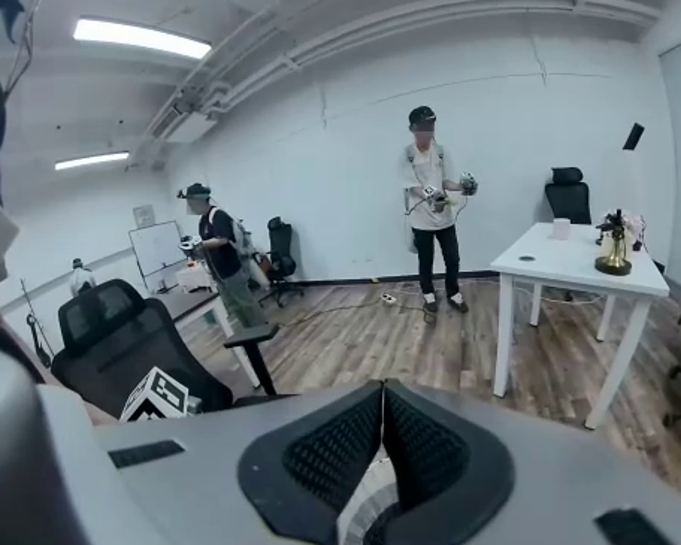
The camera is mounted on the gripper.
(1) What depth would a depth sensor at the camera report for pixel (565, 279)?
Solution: 0.5 m
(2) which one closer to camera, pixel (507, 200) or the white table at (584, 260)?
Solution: the white table at (584, 260)
